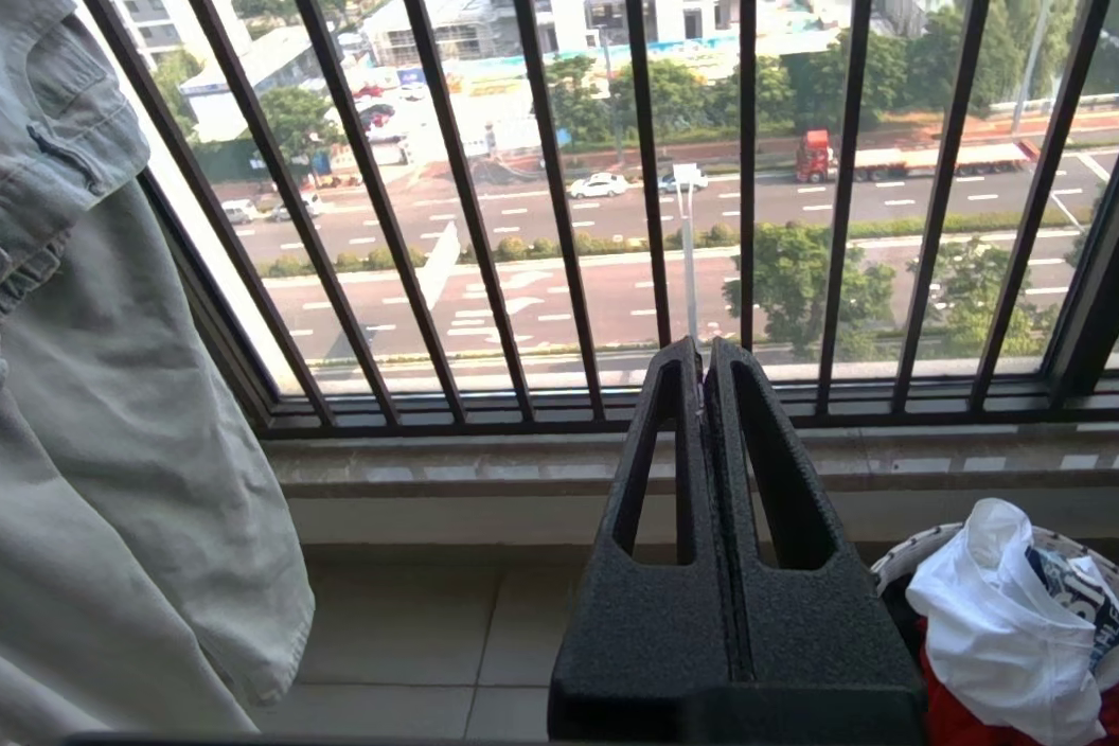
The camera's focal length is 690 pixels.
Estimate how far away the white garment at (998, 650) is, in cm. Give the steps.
Physical size ≈ 13.8 cm
Endpoints: (947, 689), (1059, 605)
Apparent size = √((1059 - 947)² + (689 - 605)²) = 140 px
Distance = focal length × physical size / apparent size = 690 × 13.8 / 140 = 68.0 cm
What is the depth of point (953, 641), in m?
0.696
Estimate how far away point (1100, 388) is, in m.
1.050
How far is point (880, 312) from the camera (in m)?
0.976
